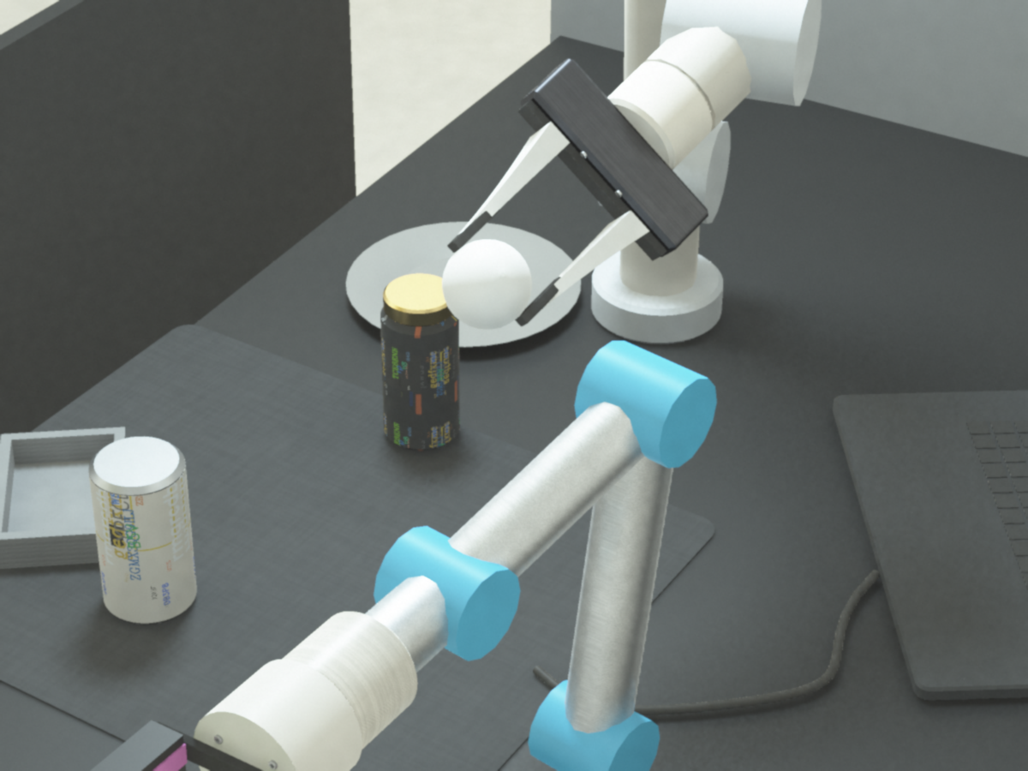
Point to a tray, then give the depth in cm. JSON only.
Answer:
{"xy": [49, 497], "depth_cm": 177.6}

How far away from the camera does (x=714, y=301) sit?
6.446 ft

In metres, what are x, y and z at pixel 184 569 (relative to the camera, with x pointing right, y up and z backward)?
(-0.231, -0.129, -1.648)

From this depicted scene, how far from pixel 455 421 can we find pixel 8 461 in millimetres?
342

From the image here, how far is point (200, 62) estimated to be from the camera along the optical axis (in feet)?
7.767

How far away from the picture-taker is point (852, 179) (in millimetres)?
2195

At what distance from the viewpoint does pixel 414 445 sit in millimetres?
1824

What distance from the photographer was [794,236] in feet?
6.922

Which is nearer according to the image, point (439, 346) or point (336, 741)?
point (336, 741)

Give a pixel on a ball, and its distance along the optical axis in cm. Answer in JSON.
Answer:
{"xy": [487, 284], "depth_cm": 145.6}

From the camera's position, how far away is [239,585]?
1.696 metres

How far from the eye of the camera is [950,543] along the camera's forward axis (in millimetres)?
1726

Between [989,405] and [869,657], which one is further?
[989,405]

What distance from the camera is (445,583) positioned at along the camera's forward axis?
1.260m

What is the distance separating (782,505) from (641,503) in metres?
0.473

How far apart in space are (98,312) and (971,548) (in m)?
0.989

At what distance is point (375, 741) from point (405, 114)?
2.193 metres

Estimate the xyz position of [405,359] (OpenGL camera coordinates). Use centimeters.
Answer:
(-8.2, 2.0, -177.9)

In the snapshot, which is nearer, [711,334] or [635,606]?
[635,606]
